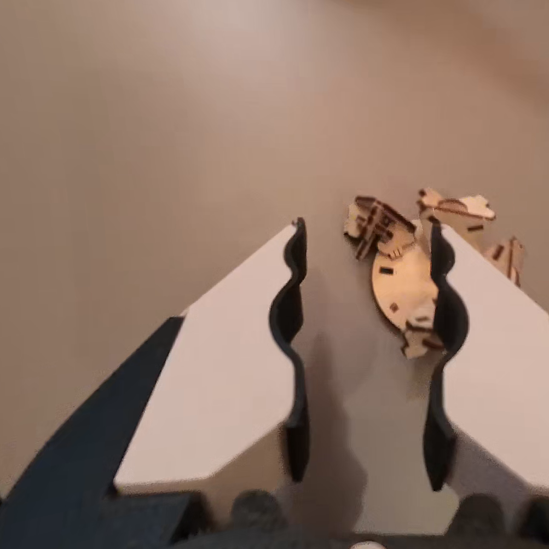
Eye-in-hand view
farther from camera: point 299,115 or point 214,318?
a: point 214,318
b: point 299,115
b
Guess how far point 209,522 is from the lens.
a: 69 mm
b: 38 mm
a
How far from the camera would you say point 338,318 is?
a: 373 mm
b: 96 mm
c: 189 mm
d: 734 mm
c
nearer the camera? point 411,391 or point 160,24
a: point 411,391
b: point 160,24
a
